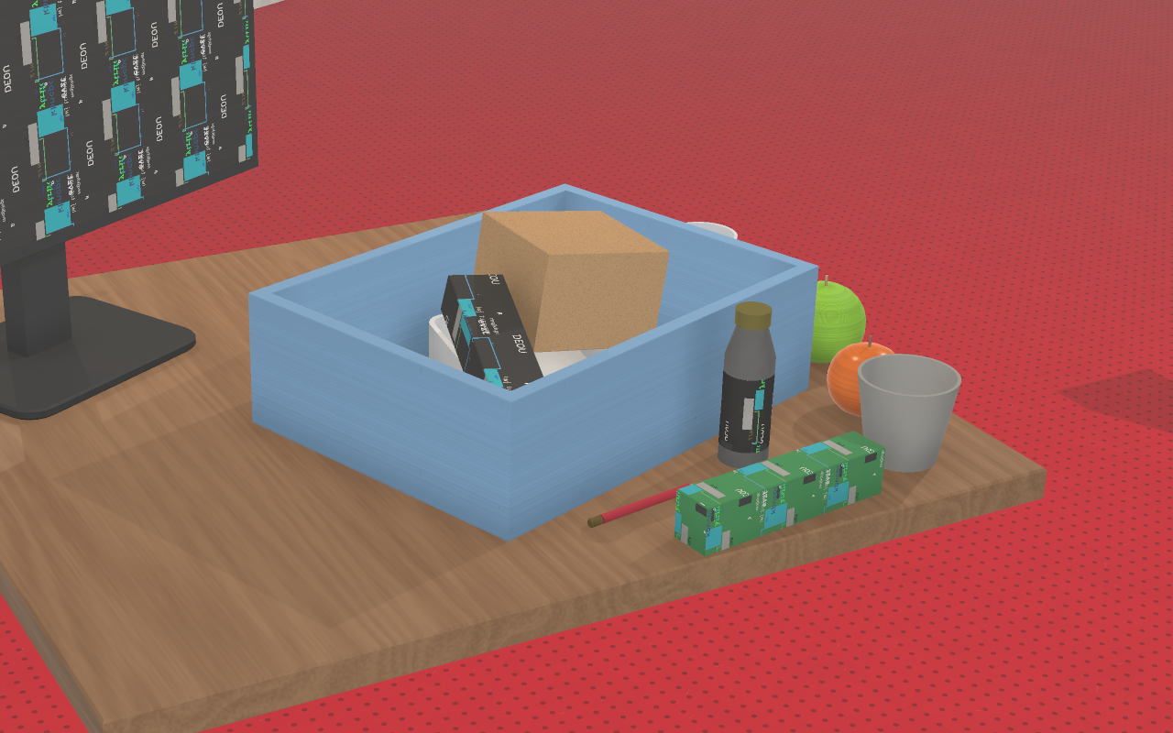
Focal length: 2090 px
Give the depth of the box located at 778,492 relative to the camera. -> 5.4 ft
How far would I have to move to get from the bottle located at 747,388 to the pen located at 634,507 in a straight line? -> 0.5 ft
the depth at the bottle located at 747,388? -> 5.6 ft
distance from camera to the cup located at 906,407? -> 5.6 ft
Work out how far the cup located at 906,407 is from the box located at 778,492. -> 0.5 ft
From the viewpoint of this shot, is the surface at 521,330 under 3 ft away? -> No
Report the depth value at the pen located at 634,507. -> 5.5 ft
